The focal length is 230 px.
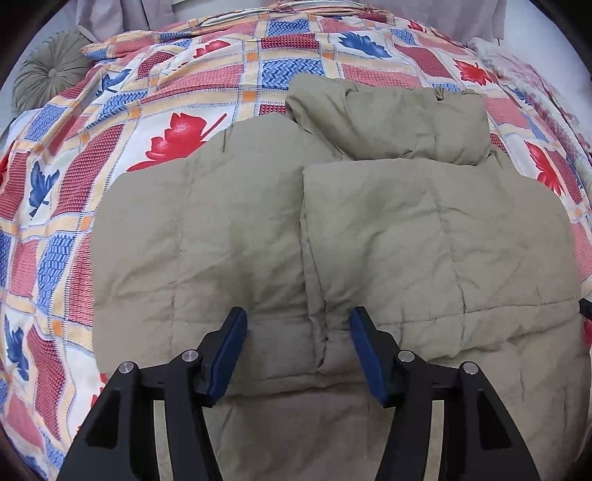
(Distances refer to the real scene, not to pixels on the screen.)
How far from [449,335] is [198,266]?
0.533ft

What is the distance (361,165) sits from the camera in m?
0.15

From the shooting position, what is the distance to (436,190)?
148 mm

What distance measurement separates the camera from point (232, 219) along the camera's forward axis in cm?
13.7

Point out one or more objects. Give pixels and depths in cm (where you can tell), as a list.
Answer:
- khaki puffer jacket (370,236): 13.9 cm
- round green cushion (48,81)
- bedspread (155,122): 22.5 cm

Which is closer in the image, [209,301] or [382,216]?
[209,301]

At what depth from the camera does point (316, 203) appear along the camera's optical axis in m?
0.14

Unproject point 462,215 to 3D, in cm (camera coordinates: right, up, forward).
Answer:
(12.8, 2.9, 14.4)

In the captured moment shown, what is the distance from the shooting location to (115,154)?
20.7 cm

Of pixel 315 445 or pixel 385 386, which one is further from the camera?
pixel 315 445

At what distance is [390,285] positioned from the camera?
12.9 cm

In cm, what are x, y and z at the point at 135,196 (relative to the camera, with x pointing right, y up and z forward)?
(-13.2, 4.6, 14.7)

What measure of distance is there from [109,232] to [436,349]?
9.83 inches

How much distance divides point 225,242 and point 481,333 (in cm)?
18.1

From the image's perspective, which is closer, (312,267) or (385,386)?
(385,386)

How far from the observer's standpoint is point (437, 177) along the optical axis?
15.3 cm

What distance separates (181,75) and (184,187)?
0.29 metres

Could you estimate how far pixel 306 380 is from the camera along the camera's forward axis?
112 mm
